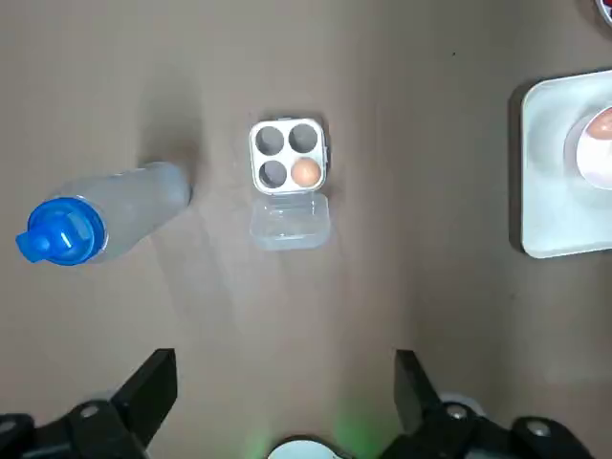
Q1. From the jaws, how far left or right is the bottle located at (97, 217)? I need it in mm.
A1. 192 mm to the left or so.

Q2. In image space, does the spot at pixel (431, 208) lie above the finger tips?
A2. Yes.

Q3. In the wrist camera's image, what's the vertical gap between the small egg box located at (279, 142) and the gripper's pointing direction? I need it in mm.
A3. Around 133 mm up, I think.

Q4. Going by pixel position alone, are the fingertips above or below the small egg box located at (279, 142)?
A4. In the shot, the fingertips are below the small egg box located at (279, 142).

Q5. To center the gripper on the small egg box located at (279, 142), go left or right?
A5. The small egg box located at (279, 142)? left.

